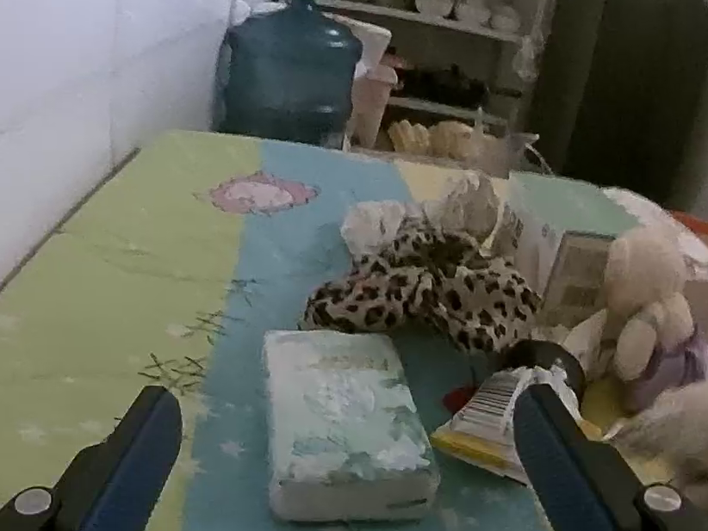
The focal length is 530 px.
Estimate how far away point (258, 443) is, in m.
0.187
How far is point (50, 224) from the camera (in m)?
0.313
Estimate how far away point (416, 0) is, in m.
1.862
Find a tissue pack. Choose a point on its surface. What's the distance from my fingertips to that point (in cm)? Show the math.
Where the fingertips would meet: at (349, 387), depth: about 13.1 cm
Tissue pack: at (347, 424), depth: about 16.8 cm
Ahead = object depth - fingertip depth = 16.8 - 13.1 = 3.7 cm
Right of the fingertips: about -0.1 cm
Down from the fingertips: about 2.3 cm
Distance = sqrt(ahead^2 + right^2 + down^2) = sqrt(3.7^2 + (-0.1)^2 + 2.3^2) = 4.4 cm
